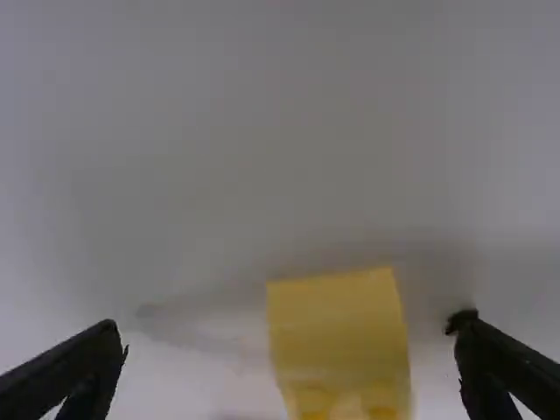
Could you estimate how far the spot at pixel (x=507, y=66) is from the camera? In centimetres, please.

6.2 centimetres

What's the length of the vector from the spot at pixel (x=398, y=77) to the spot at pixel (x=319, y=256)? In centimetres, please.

4.6 centimetres

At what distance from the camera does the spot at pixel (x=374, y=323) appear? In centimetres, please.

7.9 centimetres

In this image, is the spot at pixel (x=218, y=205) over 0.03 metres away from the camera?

yep

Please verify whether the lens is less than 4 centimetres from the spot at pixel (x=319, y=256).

nope

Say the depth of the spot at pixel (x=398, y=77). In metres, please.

0.064 metres

